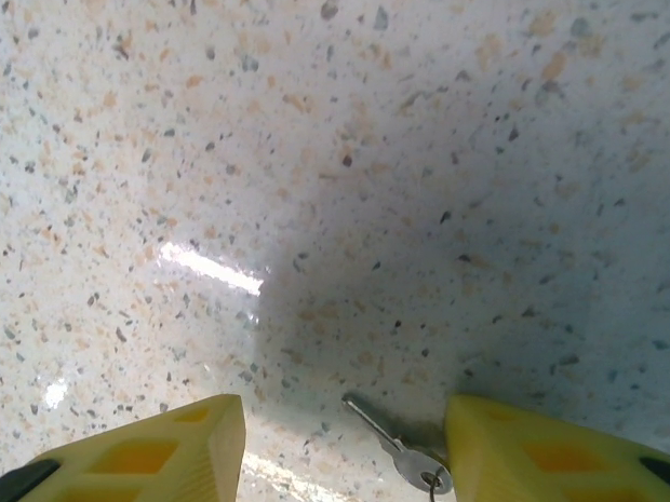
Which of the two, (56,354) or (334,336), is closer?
(334,336)

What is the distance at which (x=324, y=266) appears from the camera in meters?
0.09

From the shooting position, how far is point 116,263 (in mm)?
105

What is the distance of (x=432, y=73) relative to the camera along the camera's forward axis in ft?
0.25

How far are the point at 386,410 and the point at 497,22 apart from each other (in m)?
0.08

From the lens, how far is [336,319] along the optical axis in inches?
3.68

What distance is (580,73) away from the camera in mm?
70

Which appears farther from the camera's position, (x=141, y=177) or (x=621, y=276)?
(x=141, y=177)

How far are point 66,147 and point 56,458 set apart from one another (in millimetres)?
70

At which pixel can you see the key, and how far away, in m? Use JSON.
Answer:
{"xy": [392, 441], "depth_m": 0.098}

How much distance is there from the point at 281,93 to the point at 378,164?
0.94 inches

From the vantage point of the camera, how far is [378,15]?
76 millimetres

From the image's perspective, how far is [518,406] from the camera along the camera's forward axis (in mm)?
88

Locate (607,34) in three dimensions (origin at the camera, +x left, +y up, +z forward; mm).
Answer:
(-44, 35, 68)

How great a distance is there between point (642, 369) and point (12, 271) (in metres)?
0.15

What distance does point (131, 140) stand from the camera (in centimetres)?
9.5

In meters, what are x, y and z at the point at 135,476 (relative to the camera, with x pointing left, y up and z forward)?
(0.029, -0.032, 0.060)
